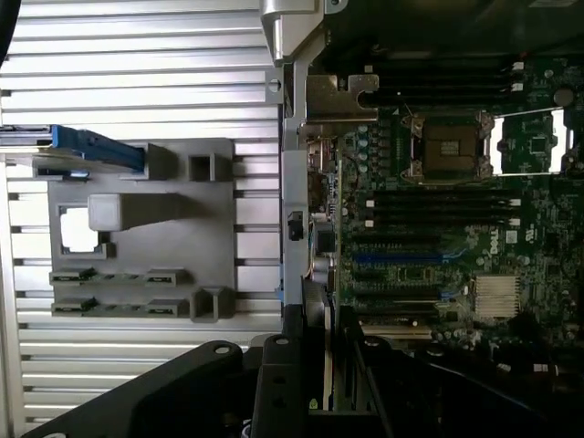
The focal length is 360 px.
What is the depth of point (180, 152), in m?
0.407
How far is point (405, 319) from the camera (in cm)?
39.0
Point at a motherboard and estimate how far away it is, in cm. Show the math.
Location: (461, 244)
Endpoints: (458, 78), (458, 344)
Apparent span = 344 - 78 = 266 px
Actual span ≈ 28.4 cm
Depth = focal length * actual span / apparent span = 360 * 28.4 / 266 = 38.4 cm
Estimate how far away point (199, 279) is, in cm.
41.5
